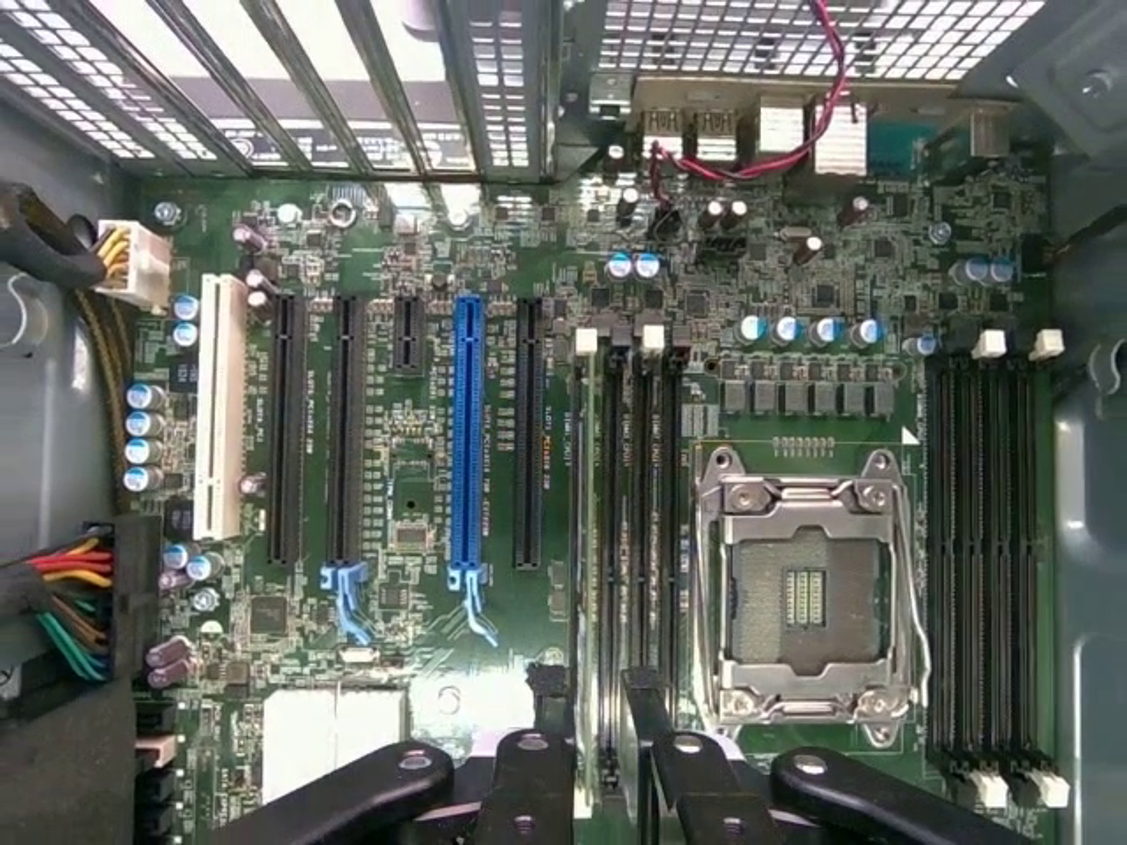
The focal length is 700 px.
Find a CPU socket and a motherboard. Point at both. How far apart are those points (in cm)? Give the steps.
CPU socket: pixel (807, 632), depth ≈ 24.0 cm
Motherboard: pixel (592, 426), depth ≈ 23.7 cm
Difference in the image plane ≈ 10.4 cm
Depth difference = 24.0 − 23.7 = 0.3 cm
Straight-line distance = √(difference in the image plane² + depth difference²) = √(10.4² + 0.3²) = 10.4 cm
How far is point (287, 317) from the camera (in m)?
0.23
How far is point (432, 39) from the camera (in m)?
0.16
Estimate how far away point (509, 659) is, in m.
0.24
